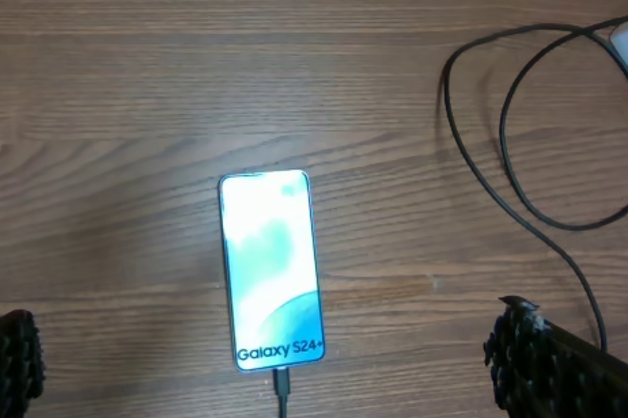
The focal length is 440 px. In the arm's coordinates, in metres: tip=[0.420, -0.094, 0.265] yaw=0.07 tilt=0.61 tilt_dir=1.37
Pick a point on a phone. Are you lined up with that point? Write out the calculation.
Phone: at (268, 231)
Spot straight below the gripper: (189, 260)
Gap right in the picture ≈ 0.063 m
Gap up in the picture ≈ 0.025 m
Picture right, in the arm's axes = (cos(yaw), sin(yaw)) = (cos(0.07), sin(0.07)) = (0.998, 0.070)
Picture up, in the arm's axes = (-sin(yaw), cos(yaw)) = (-0.070, 0.998)
Move = gap right × picture right + gap up × picture up = 0.063 × (0.998, 0.070) + 0.025 × (-0.070, 0.998) = (0.061, 0.029) m
New position = tip + move = (0.420, -0.094) + (0.061, 0.029) = (0.481, -0.065) m
Length of the move = √(0.061² + 0.029²) = 0.068 m
Lined up (within 0.02 m)? 0.068 ≥ 0.02, so no
